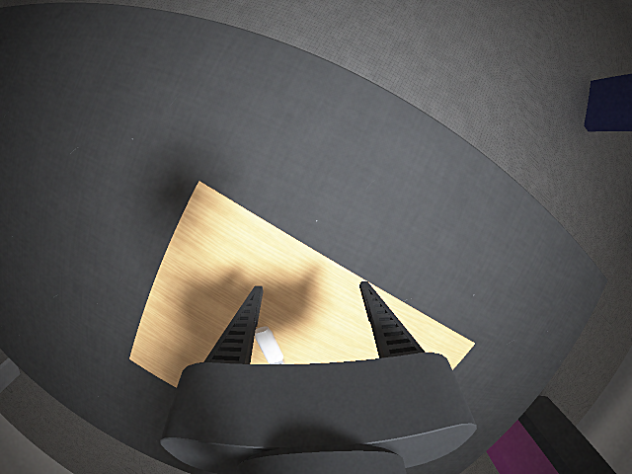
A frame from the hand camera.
Query: Does the plug at (269,346) sit beyond the 20 in mark from the camera? Answer yes or no.
Result: no
Query: I'd like the distance from the camera to pixel (136,465). Measure in inches. No need to be exact.
Result: That's 58 in.
Query: What's the z-distance of pixel (170,370) from the camera in inches? No need to be exact.
Result: It's roughly 10 in from the lens.
Query: Find the distance between pixel (329,87) and pixel (128,114). Measure in inches. No need to be exact.
Result: roughly 7 in
Query: At what distance from the camera does pixel (329,87) appear in inches? No need to be exact.
Result: It's about 8 in away.
